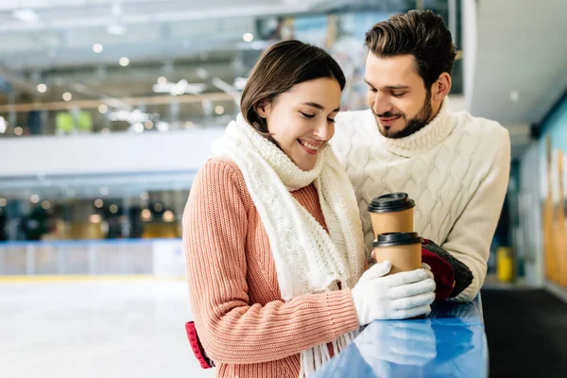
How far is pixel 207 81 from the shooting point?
58.6 feet

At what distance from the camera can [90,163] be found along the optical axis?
1691cm

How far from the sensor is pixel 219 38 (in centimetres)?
1766

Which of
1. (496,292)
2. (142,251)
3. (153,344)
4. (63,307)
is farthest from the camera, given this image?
(142,251)

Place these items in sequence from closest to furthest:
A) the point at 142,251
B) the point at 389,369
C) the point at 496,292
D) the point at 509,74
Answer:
the point at 389,369, the point at 509,74, the point at 496,292, the point at 142,251

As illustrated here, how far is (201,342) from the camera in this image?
1458mm

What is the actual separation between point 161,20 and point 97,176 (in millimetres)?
4881

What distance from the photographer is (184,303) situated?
10.8 metres

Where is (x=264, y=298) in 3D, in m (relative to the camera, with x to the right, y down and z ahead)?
(-0.05, 0.27, 1.53)

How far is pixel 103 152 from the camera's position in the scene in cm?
1686

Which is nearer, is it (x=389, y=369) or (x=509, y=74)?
(x=389, y=369)

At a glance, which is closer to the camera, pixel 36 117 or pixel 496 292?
pixel 496 292

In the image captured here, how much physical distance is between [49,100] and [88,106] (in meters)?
1.49

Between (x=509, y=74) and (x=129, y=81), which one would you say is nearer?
(x=509, y=74)

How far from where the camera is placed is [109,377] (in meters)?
5.54

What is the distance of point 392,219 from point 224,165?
0.43m

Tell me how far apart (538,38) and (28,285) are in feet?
43.6

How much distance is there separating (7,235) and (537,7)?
53.2ft

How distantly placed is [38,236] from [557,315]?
14087 millimetres

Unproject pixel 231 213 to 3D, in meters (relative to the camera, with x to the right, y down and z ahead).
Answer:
(-0.12, 0.06, 1.46)

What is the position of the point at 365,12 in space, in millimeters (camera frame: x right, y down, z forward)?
(2043, -4404, 15609)

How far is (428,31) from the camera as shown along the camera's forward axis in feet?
6.55

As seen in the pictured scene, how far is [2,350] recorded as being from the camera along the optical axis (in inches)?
278
